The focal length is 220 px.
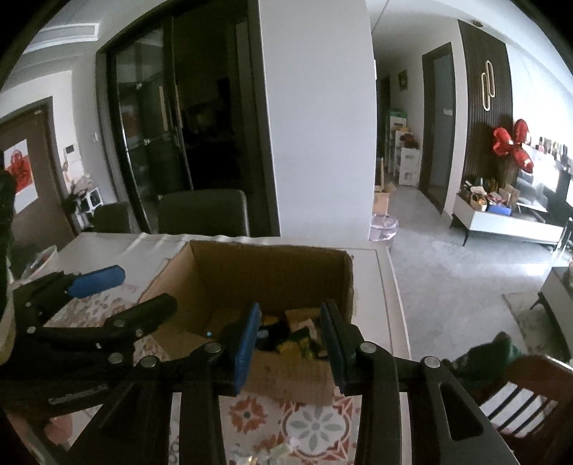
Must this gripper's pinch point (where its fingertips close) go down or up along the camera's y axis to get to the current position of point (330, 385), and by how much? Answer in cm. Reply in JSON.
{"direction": "down", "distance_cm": 8.8}

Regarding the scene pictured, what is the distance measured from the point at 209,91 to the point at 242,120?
0.340 m

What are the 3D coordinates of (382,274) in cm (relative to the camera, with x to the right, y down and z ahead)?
(19.5, 6.0, 43.4)

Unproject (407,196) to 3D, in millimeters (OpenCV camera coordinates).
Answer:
(1578, -678, 2634)

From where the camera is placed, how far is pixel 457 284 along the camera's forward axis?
1271mm

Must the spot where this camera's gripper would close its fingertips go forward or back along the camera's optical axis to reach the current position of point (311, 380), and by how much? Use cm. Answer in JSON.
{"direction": "forward", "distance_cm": 3.7}

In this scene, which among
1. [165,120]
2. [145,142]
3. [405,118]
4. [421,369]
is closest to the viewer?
[421,369]

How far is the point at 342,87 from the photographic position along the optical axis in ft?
2.991

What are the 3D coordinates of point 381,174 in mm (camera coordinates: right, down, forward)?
(736, -580, 1597)

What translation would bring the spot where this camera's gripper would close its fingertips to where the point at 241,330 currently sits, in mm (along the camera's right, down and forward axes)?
(-23, 2, -34)

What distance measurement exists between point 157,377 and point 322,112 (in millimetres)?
1241

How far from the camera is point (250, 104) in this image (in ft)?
3.772

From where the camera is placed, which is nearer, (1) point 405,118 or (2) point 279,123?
(2) point 279,123

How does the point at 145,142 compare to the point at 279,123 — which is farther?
the point at 145,142

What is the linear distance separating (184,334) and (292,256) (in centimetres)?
15.7

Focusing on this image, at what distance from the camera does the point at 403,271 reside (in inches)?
57.82

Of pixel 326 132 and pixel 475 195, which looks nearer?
pixel 326 132

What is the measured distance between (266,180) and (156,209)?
3.801ft

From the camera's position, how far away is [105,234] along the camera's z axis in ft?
2.435

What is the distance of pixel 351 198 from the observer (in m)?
1.273

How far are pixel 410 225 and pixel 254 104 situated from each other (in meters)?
1.800

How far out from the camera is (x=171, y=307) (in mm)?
121

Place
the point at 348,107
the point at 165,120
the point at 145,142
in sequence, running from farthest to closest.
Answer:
the point at 145,142
the point at 165,120
the point at 348,107

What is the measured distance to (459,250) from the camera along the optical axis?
1.582 metres

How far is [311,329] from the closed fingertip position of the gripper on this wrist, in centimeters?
18.0

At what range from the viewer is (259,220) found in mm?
1639

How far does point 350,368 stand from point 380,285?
1.239 ft
